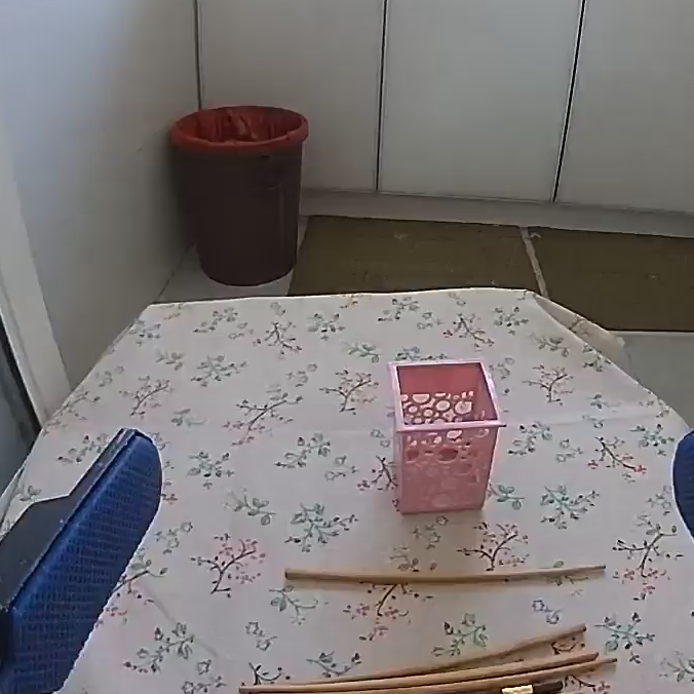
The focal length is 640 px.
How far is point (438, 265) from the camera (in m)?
1.321
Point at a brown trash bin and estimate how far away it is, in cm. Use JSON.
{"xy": [235, 157], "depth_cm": 105.6}
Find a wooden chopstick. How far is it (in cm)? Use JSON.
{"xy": [577, 570], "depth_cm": 42.9}
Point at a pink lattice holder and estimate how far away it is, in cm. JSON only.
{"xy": [452, 463], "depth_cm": 45.1}
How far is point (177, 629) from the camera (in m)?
0.361
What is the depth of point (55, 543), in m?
0.075
